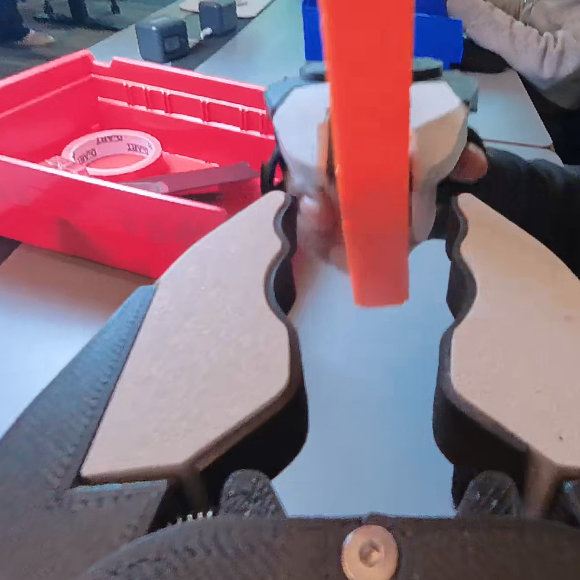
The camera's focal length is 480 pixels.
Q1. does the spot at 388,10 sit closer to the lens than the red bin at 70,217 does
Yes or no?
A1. Yes

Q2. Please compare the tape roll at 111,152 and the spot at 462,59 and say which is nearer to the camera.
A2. The tape roll at 111,152

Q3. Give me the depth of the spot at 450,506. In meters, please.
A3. 0.295 meters

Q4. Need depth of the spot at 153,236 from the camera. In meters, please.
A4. 0.384 meters

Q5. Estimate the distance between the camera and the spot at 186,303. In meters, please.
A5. 0.094 meters

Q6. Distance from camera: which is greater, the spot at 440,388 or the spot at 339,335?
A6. The spot at 339,335

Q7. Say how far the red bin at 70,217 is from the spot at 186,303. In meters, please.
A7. 0.350 meters

